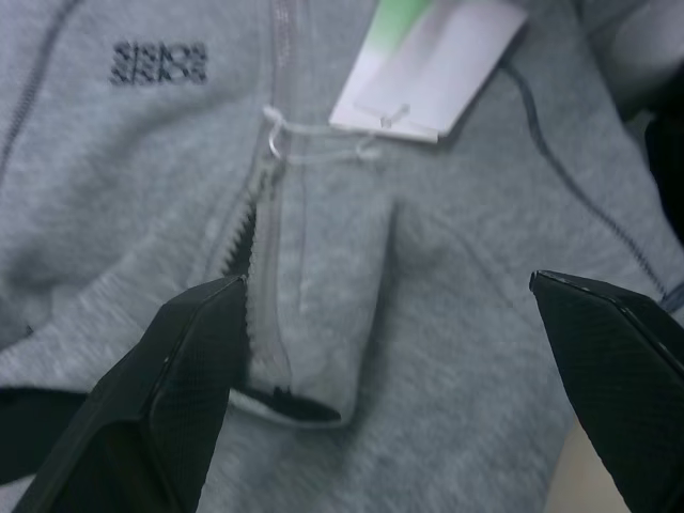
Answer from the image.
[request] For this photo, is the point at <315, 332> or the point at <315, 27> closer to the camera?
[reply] the point at <315, 332>
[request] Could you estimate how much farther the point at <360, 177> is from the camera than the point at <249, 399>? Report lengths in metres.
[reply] ~0.047 meters
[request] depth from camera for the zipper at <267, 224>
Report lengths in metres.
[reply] ~0.140 meters
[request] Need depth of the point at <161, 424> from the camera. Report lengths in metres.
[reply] ~0.061 meters
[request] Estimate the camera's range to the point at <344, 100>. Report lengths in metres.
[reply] ~0.179 meters
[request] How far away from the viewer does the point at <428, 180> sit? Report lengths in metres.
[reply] ~0.162 meters
